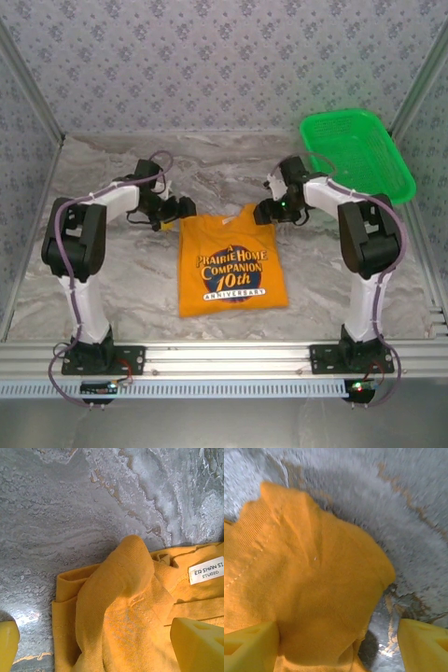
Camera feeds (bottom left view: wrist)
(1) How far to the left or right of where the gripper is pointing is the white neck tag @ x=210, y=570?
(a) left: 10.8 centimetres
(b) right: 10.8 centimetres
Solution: b
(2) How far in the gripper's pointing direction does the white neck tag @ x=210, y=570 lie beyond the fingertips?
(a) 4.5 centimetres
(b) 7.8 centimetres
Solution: b
